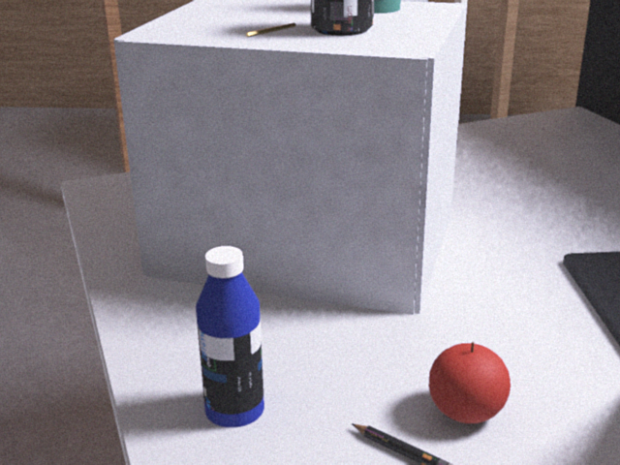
**Question:** Who's closer to the camera, pixel (499, 343) or the bottle near (230, 342)? Reply in plain English.
**Answer:** Closer: the bottle near (230, 342)

**Question:** Pixel (580, 234) and pixel (171, 59): which of them is farther from the lens? Reply in plain English.
**Answer:** Pixel (580, 234) lies farther out.

**Question:** depth of pixel (364, 90)
Use mm. Reply in plain English.
**Answer:** 769 millimetres, roughly.

**Question:** Tell me the distance between the camera and pixel (579, 131). Use mm. Reply in plain English.
**Answer:** The depth is 1367 millimetres.

**Question:** depth from camera for pixel (128, 232)
Use mm. Reply in plain English.
**Answer:** Maybe 1051 millimetres.

**Question:** need distance pixel (128, 232) to the bottle near (230, 342)
Use mm. Reply in plain English.
**Answer:** Roughly 431 millimetres.

